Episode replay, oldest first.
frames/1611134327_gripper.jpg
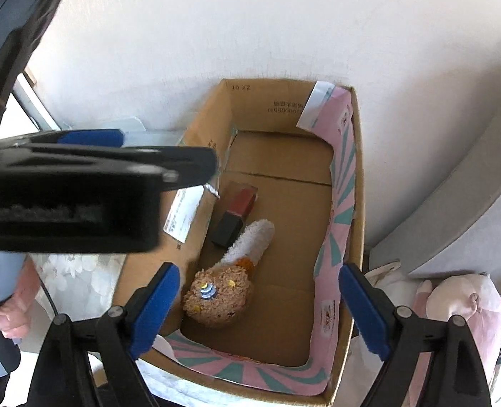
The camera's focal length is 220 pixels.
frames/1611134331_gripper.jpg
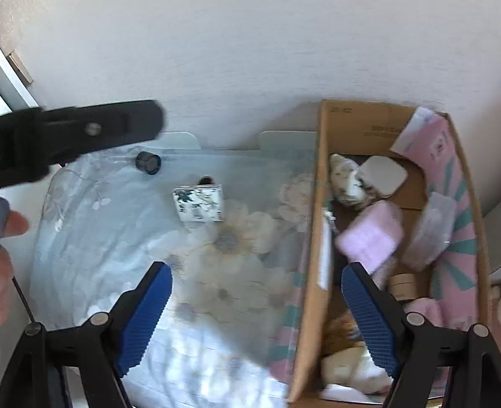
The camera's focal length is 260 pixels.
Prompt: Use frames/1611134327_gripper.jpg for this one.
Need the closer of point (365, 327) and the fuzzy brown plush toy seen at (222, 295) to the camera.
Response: Closer: point (365, 327)

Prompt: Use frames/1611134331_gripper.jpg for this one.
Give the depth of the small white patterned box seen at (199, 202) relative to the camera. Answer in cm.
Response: About 30.8 centimetres.

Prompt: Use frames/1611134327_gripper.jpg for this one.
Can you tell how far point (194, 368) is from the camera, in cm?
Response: I'd estimate 10.9 centimetres.

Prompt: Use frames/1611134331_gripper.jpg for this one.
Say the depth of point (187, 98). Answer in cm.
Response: The depth is 31.8 centimetres.

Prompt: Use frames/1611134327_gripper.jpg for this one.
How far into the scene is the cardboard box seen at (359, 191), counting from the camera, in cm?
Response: About 14.4 centimetres from the camera.

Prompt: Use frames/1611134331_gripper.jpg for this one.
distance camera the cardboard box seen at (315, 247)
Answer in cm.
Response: 19.1 centimetres.

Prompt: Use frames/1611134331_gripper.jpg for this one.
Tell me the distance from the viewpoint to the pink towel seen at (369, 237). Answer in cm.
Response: Depth: 22.4 centimetres.

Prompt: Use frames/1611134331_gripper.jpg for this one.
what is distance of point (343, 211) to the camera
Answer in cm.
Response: Close to 29.2 centimetres.

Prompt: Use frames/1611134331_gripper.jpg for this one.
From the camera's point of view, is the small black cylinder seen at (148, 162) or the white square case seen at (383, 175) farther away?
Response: The small black cylinder is the farther one.

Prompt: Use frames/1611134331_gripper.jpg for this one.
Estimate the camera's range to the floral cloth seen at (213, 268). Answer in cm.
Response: Approximately 29.6 centimetres.

